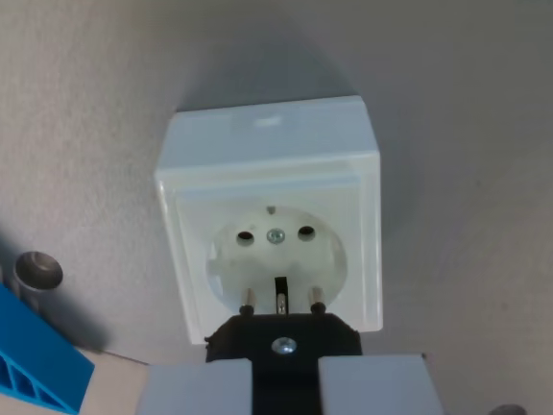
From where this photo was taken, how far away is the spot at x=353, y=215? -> 15.7 centimetres
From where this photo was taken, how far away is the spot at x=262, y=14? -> 17.9 centimetres
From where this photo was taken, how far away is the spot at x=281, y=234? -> 17.8 centimetres
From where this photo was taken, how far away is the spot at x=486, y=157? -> 20.1 centimetres
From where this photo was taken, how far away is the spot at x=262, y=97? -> 19.2 centimetres
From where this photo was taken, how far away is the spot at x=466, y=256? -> 22.1 centimetres
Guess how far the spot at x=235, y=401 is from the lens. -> 9.8 centimetres
